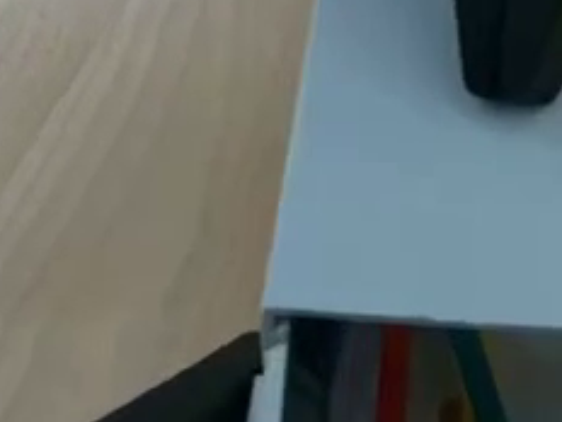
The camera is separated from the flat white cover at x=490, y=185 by 9 cm.
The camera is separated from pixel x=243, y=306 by 14 cm.
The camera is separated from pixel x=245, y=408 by 9 cm.
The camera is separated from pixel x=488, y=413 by 11 cm.
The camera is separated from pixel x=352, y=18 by 11 cm.
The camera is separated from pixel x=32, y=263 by 15 cm.
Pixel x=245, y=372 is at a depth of 9 cm.
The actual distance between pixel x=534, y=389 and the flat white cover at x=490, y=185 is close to 5 cm.
